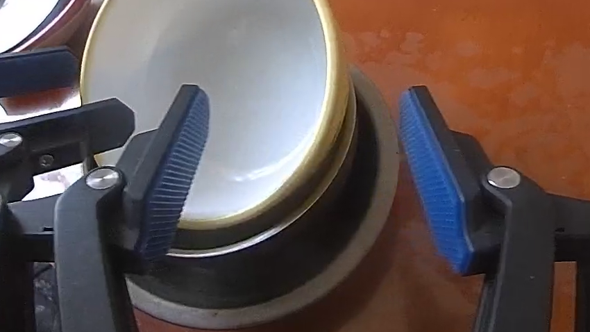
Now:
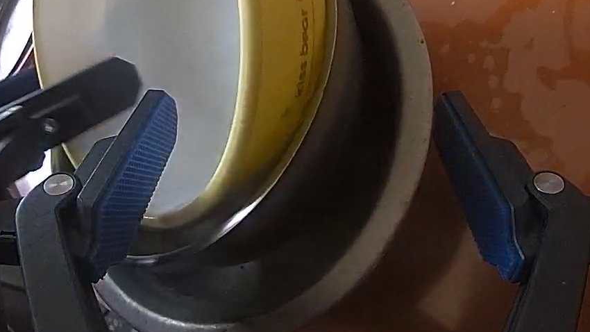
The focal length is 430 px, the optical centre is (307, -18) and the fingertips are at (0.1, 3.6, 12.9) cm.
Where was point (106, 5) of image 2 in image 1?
[154, 48]
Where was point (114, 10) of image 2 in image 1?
[159, 53]
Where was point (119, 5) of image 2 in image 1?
[165, 51]
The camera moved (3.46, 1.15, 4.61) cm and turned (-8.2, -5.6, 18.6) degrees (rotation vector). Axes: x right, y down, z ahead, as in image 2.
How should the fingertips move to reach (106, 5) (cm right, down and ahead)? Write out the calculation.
Same point in image 1: (154, 48)
Lens distortion: too large to triangulate
Depth by eye ~ 14.9 cm
Right of the camera ~ -7.5 cm
Down from the camera ~ 0.9 cm
From the fingertips = (right, down, depth) - fingertips = (-7.5, 0.9, 14.9) - (0.1, 3.6, 12.9) = (-7.6, -2.7, 2.0) cm
Would the fingertips close on that exact spot? no
